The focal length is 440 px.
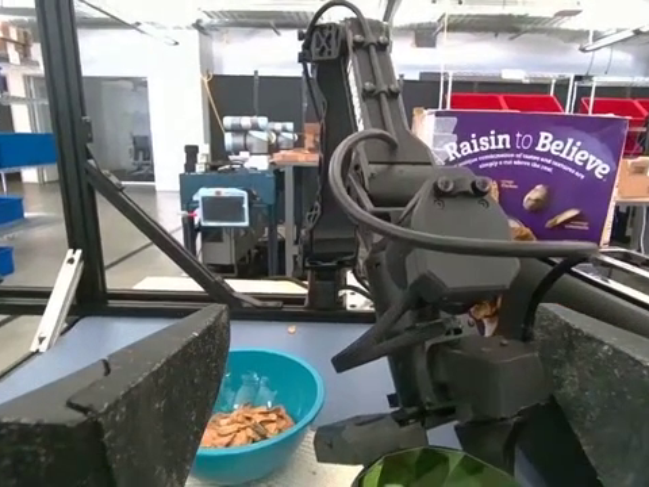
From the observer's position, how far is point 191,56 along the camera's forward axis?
4718 millimetres

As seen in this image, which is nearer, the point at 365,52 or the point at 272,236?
the point at 365,52

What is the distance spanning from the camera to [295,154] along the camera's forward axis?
294.7 cm

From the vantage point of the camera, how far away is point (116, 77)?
4.707m

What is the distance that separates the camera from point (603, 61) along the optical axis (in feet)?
14.584

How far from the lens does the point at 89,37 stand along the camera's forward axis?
4693 millimetres

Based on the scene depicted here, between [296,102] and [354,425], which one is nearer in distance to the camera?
[354,425]

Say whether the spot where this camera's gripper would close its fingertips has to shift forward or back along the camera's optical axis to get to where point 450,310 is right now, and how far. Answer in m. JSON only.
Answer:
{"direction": "forward", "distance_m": 0.150}

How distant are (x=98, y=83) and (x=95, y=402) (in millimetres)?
5473

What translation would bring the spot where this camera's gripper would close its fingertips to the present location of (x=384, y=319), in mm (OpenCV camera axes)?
(24, 29, 166)

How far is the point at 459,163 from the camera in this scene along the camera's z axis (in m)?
0.461

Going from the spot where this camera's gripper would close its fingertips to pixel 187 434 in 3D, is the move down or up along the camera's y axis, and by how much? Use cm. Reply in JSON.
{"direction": "down", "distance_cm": 1.8}

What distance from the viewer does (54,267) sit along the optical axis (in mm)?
3249

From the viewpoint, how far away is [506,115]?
1.427 feet

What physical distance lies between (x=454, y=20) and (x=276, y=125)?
2.610 m

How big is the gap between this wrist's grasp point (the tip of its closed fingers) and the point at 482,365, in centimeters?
16.0

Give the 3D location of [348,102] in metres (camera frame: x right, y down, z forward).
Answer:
(0.021, -0.122, 0.376)

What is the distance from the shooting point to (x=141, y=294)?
2.324ft

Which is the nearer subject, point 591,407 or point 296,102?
point 591,407

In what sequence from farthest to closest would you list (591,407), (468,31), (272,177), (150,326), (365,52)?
(468,31), (272,177), (150,326), (365,52), (591,407)

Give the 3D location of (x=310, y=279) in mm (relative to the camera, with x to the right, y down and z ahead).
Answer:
(-21, 55, 674)

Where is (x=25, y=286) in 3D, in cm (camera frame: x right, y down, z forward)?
(-49.8, 7.1, 73.6)

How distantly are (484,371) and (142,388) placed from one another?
0.699 feet

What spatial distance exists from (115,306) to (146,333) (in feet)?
0.307

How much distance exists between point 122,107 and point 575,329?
5.380 m

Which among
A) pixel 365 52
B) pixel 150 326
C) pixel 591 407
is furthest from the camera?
pixel 150 326

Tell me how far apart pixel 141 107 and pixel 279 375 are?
16.552 feet
